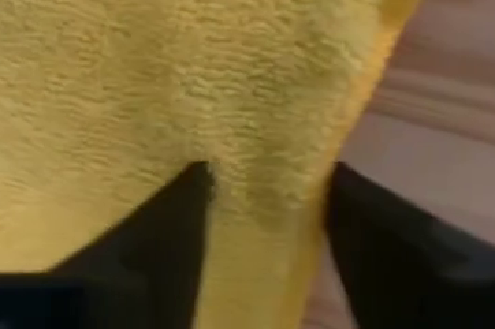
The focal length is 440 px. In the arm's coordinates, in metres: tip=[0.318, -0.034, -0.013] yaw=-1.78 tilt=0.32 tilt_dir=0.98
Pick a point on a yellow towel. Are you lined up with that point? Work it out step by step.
Yellow towel: at (78, 22)
Spot straight below the gripper: (272, 181)
Error right in the image ≈ -0.047 m
Error up in the image ≈ 0.038 m
Image right, in the arm's axes = (cos(yaw), sin(yaw)) = (cos(-1.78), sin(-1.78)) = (-0.208, -0.978)
Image up, in the arm's axes = (-sin(yaw), cos(yaw)) = (0.978, -0.208)
Move = error right × image right + error up × image up = -0.047 × (-0.208, -0.978) + 0.038 × (0.978, -0.208) = (0.047, 0.038) m
New position = tip + move = (0.318, -0.034) + (0.047, 0.038) = (0.365, 0.004) m
Distance to move = √(0.047² + 0.038²) = 0.060 m
Lined up (within 0.02 m)? 0.060 ≥ 0.02, so no
